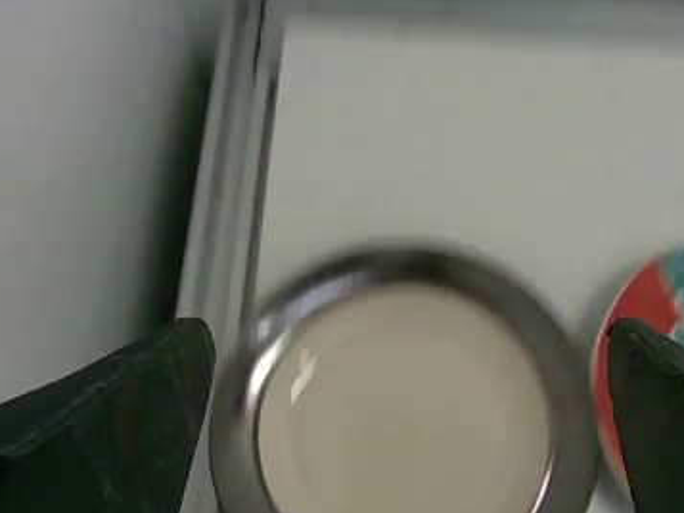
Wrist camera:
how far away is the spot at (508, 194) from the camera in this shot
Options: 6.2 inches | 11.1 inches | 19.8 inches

19.8 inches

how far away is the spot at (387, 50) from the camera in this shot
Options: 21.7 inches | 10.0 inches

21.7 inches

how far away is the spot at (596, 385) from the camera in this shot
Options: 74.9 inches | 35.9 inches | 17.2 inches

17.2 inches

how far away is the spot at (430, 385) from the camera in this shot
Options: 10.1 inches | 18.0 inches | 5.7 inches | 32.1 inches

18.0 inches

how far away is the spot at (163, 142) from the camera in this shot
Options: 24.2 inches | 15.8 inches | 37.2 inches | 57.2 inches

24.2 inches

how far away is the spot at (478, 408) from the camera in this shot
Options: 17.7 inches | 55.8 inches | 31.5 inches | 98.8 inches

17.7 inches

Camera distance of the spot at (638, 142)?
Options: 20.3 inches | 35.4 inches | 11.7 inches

20.3 inches

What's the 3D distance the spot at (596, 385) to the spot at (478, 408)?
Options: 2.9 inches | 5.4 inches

2.9 inches

